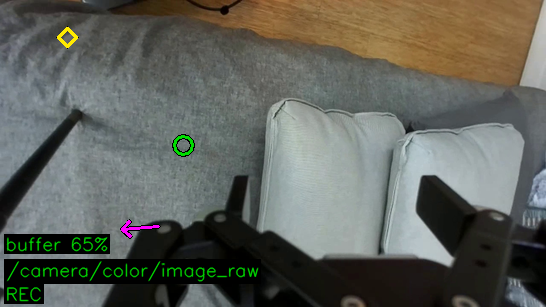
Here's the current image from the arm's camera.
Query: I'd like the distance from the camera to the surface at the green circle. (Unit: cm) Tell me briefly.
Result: The camera is 69.0 cm from the surface at the green circle.
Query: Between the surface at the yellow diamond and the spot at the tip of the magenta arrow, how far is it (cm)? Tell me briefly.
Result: It's about 42.5 cm.
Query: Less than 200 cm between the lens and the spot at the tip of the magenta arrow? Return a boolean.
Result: true
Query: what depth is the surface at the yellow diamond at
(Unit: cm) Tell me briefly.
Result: Its depth is about 64.2 cm.
